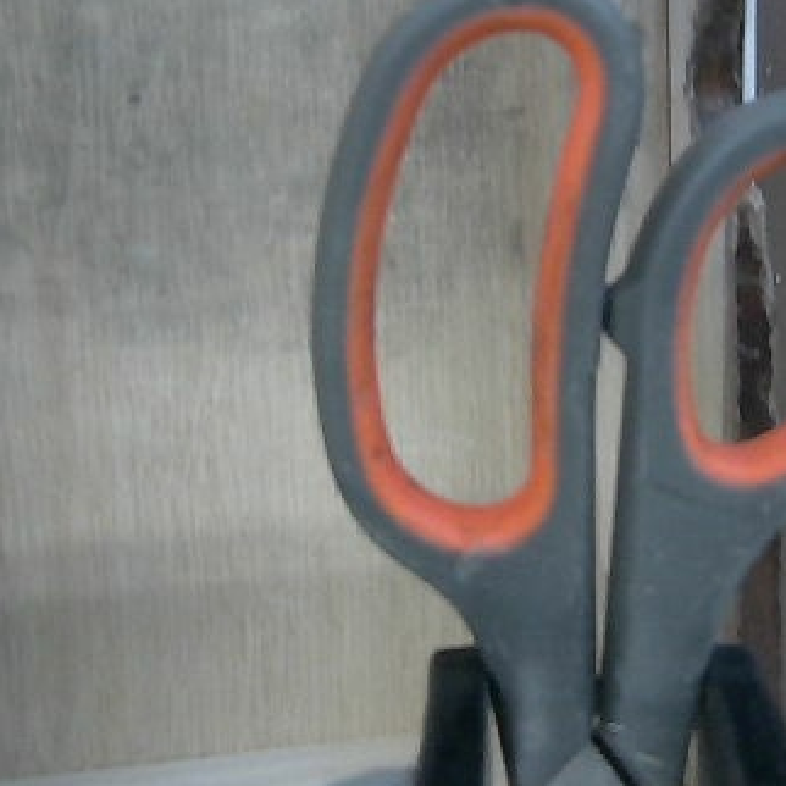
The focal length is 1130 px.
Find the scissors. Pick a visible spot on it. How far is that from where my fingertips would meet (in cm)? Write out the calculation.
Where the fingertips would meet: pixel (592, 714), depth ≈ 16.0 cm
Scissors: pixel (591, 735), depth ≈ 15.1 cm
Ahead = object depth - fingertip depth = 15.1 - 16.0 = -0.9 cm
Right of the fingertips ≈ -0.1 cm
Down from the fingertips ≈ -0.1 cm
Total distance = √(ahead² + right² + down²) = √((-0.9)² + (-0.1)² + (-0.1)²) = 0.9 cm
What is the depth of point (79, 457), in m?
0.256
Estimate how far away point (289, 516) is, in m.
0.266
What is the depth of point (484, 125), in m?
0.265
